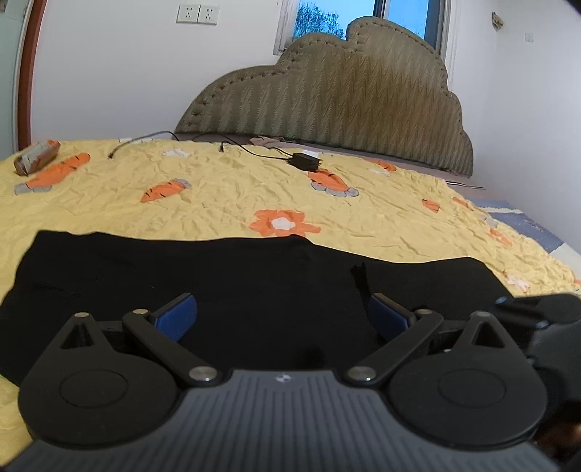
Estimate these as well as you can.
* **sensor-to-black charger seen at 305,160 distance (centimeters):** 67.4
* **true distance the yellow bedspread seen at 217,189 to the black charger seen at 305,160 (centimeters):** 29.8
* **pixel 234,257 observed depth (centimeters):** 26.3
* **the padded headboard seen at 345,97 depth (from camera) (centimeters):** 121.2
